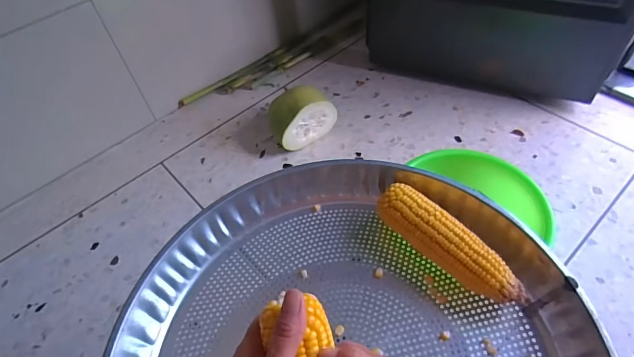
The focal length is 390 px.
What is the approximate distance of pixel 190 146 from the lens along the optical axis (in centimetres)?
117.4

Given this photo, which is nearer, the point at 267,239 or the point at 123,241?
the point at 267,239

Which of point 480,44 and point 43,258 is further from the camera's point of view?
point 480,44

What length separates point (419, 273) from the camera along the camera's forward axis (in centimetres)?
50.0

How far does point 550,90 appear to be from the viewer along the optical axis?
1129mm

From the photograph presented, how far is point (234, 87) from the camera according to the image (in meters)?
1.306

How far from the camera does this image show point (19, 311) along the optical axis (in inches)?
34.93

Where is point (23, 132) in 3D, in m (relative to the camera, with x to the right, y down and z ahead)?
(-0.823, -0.130, 1.106)

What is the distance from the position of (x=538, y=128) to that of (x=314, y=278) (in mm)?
918

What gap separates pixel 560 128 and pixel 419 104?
0.394 m

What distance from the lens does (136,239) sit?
0.984m

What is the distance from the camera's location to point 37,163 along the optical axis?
1148 mm

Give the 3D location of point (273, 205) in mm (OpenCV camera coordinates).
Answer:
(-63, 39, 569)

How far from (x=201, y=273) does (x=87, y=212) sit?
0.702 m

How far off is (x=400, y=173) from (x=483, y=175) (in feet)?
1.481

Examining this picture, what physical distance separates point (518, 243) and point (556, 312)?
8.4cm

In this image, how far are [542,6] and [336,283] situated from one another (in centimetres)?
94.2

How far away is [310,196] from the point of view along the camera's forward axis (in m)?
0.578

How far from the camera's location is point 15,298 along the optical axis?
0.905m

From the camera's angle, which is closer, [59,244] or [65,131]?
[59,244]

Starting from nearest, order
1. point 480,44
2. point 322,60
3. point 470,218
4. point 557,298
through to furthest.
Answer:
point 557,298, point 470,218, point 480,44, point 322,60

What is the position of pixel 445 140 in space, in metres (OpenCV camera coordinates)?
(0.362, -0.108, 1.106)

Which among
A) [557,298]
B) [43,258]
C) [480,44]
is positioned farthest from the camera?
[480,44]
